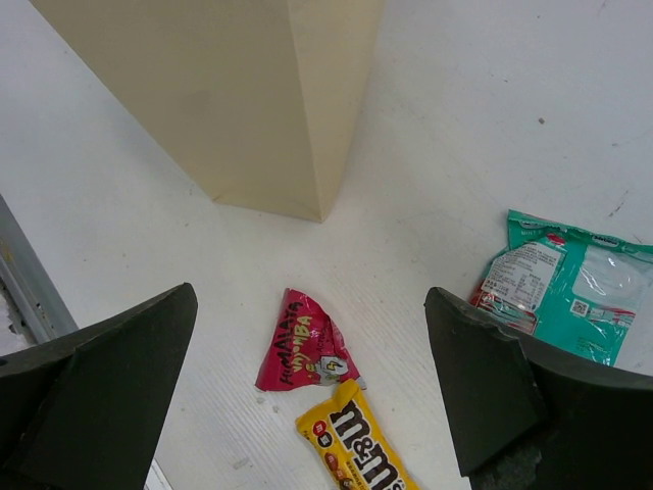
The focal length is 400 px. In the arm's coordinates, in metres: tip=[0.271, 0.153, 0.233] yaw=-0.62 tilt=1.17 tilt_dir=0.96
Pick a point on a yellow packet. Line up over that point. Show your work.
Yellow packet: at (341, 428)
Going straight down, the gripper lands at: (322, 333)
Error right in the picture ≈ 0.016 m
Error up in the picture ≈ -0.073 m
Picture right, in the arm's axes = (cos(yaw), sin(yaw)) = (cos(-0.62), sin(-0.62)) = (0.814, -0.581)
Picture up, in the arm's axes = (-sin(yaw), cos(yaw)) = (0.581, 0.814)
Move = error right * picture right + error up * picture up = 0.016 * (0.814, -0.581) + (-0.073) * (0.581, 0.814) = (-0.029, -0.069) m
New position = tip + move = (0.271, 0.153) + (-0.029, -0.069) = (0.242, 0.084) m
Distance to move = sqrt((-0.029)^2 + (-0.069)^2) = 0.075 m
Already lined up (within 0.02 m)? 0.075 >= 0.02, so no
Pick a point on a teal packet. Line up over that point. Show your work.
Teal packet: at (567, 285)
Going straight down, the gripper lands at: (322, 333)
Error right in the picture ≈ 0.209 m
Error up in the picture ≈ 0.042 m
Picture right, in the arm's axes = (cos(yaw), sin(yaw)) = (cos(-0.62), sin(-0.62)) = (0.814, -0.581)
Picture up, in the arm's axes = (-sin(yaw), cos(yaw)) = (0.581, 0.814)
Move = error right * picture right + error up * picture up = 0.209 * (0.814, -0.581) + 0.042 * (0.581, 0.814) = (0.195, -0.087) m
New position = tip + move = (0.271, 0.153) + (0.195, -0.087) = (0.466, 0.066) m
Distance to move = sqrt(0.195^2 + (-0.087)^2) = 0.214 m
Already lined up (within 0.02 m)? 0.214 >= 0.02, so no
